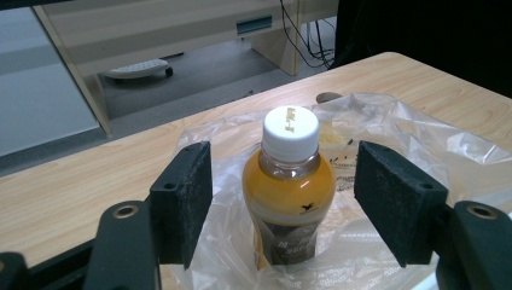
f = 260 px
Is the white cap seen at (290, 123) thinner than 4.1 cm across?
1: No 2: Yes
2: Yes
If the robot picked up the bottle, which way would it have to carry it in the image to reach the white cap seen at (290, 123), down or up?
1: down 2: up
2: up
